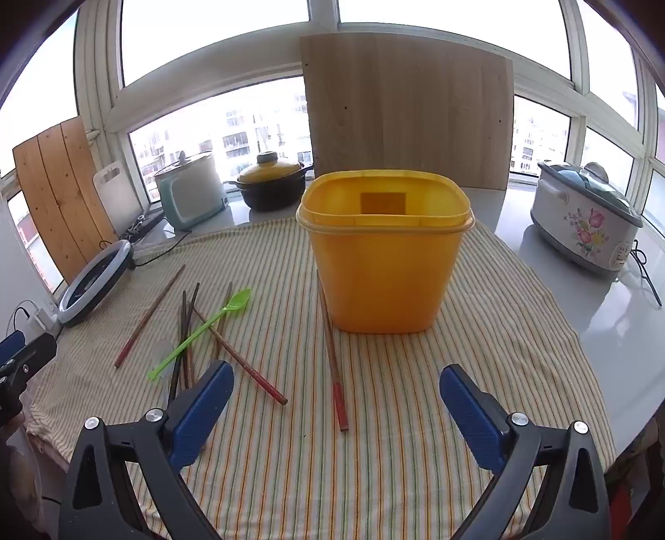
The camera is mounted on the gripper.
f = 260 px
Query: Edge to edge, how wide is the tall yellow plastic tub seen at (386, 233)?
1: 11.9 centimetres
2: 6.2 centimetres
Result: 1
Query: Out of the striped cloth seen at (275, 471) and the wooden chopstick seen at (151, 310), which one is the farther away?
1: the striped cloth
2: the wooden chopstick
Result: 2
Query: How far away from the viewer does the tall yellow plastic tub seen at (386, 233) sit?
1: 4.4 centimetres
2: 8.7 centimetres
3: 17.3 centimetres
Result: 3
